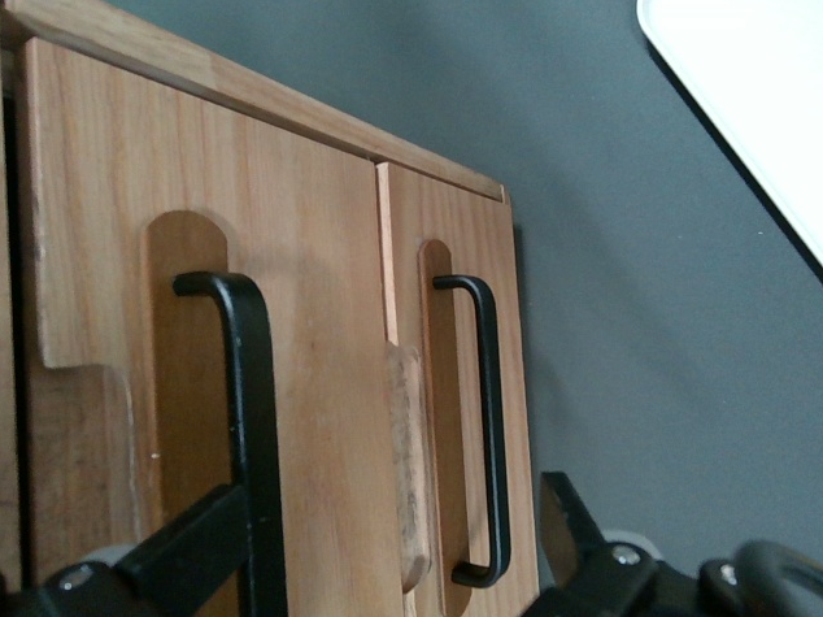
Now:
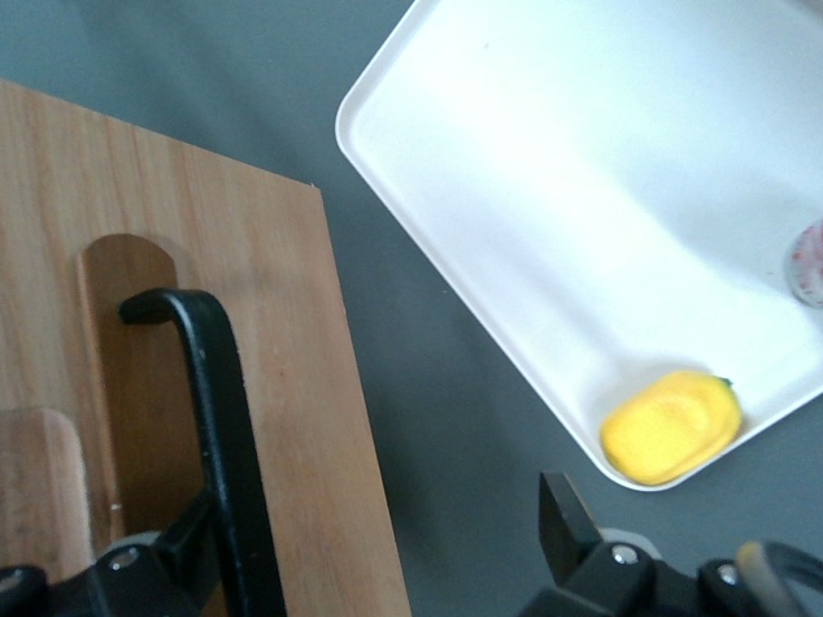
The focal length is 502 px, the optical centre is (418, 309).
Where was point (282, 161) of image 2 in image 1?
[537, 37]
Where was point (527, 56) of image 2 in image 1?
out of view
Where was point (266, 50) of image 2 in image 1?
out of view
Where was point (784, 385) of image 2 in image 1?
out of view
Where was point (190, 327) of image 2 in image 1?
moved
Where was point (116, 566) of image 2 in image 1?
on the gripper
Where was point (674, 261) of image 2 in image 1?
out of view
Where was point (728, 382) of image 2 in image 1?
out of view
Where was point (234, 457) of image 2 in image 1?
on the gripper
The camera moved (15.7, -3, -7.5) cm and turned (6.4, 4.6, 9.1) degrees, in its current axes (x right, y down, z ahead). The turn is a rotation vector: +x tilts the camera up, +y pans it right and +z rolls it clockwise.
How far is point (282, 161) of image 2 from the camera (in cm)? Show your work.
In image 1: (537, 37)
Lens distortion: small
Without the rotation = (537, 37) rotated by (-6.4, -4.6, -9.1) degrees = (453, 97)
Parallax in x = 453 − 282 = 171 px
Pixels from centre = 453 − 418 = 35 px
Depth = (focal length × move right − pixels from centre × move ahead) / parallax = (502 × 15.7 − 35 × (-7.5)) / 171 = (7881.4 − (-262.5)) / 171 = 8143.9 / 171 = 47.6 cm
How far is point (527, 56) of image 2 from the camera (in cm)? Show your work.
In image 1: out of view, so can't triangulate
Depth ≈ 35.1 cm
